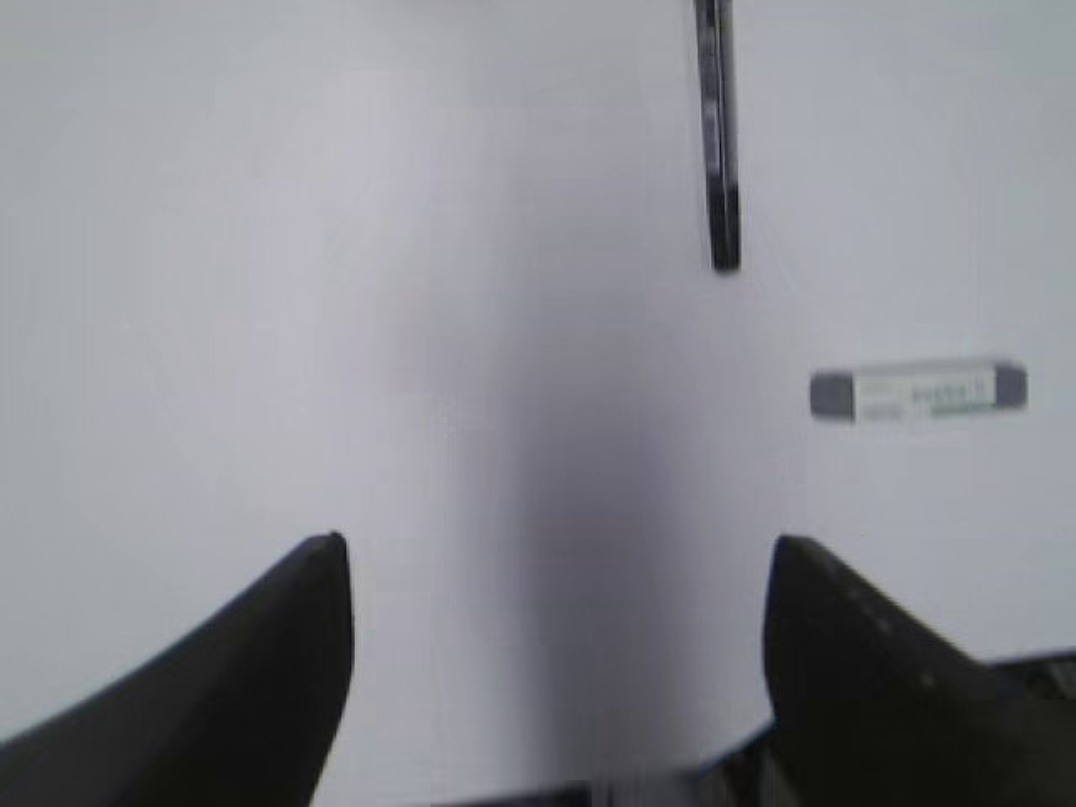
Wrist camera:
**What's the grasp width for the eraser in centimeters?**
1.8

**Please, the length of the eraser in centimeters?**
6.7

